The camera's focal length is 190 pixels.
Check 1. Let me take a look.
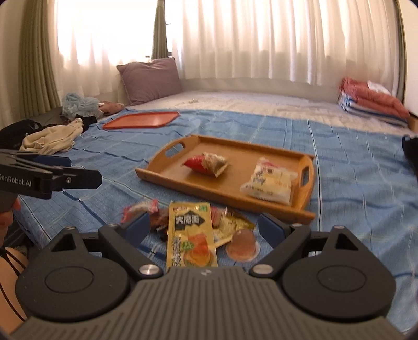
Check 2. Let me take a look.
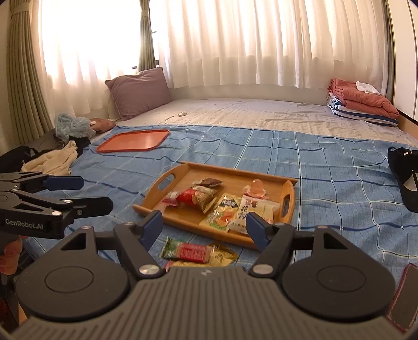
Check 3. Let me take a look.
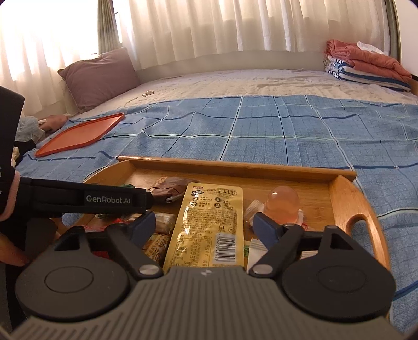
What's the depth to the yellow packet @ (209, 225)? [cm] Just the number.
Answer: 17.3
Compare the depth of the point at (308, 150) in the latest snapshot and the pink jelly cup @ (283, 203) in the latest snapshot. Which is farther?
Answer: point at (308, 150) in the latest snapshot
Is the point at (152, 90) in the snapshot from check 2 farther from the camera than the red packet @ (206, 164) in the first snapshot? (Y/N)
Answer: Y
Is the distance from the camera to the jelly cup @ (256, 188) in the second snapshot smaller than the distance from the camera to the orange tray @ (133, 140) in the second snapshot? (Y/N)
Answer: Y
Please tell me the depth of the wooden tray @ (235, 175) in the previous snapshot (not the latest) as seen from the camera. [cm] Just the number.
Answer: 56.7
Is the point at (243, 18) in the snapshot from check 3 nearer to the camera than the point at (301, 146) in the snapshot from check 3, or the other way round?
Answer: point at (301, 146) in the snapshot from check 3
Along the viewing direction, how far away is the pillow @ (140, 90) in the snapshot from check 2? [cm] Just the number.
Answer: 148.6
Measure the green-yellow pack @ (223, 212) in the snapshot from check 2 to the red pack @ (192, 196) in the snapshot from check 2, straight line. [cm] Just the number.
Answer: 8.0
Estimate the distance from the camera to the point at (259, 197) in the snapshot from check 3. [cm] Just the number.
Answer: 21.6
